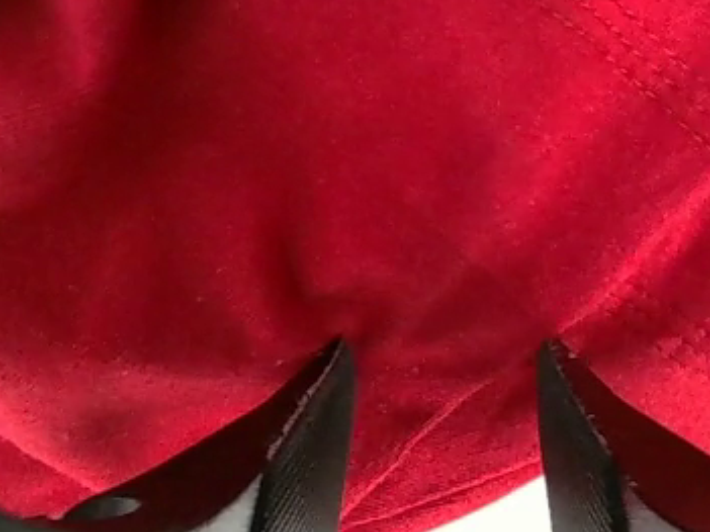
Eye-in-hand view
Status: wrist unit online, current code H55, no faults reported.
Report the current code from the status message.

H55

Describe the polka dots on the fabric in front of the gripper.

No polka dots; it's plain.

distance camera the spot at pixel (1, 429)

5.4 inches

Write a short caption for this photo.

Gripper over rumpled red cloth

The spot at pixel (9, 363) is less than 2 inches from camera, true? (Y/N)

N

Tell me how far it is between the spot at pixel (112, 146) and the spot at pixel (480, 87).

2.2 inches

i need the depth for the red cloth at (464, 71)

4.5 inches

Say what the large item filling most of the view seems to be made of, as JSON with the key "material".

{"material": "fabric"}

